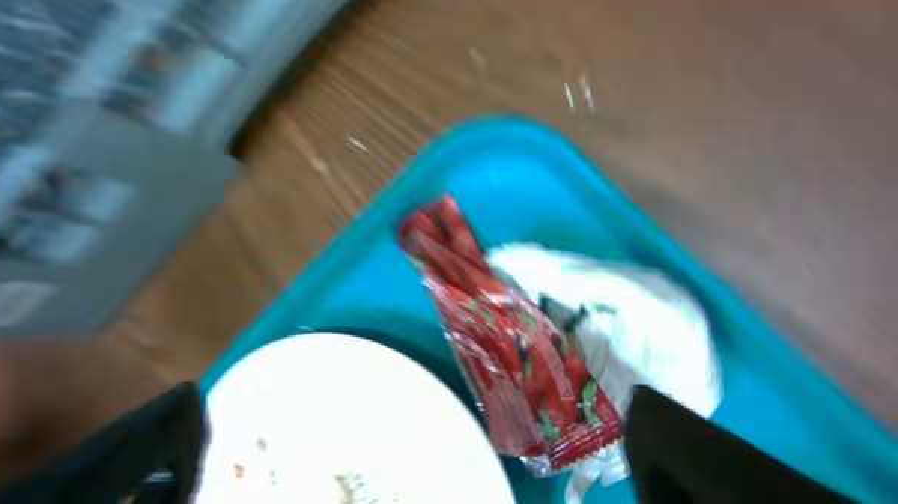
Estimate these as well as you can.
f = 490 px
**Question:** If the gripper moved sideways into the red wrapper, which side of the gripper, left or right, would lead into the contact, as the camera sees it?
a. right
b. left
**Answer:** a

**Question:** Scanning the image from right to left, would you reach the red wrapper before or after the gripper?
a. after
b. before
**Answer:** b

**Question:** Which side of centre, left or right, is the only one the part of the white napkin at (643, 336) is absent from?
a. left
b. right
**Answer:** a

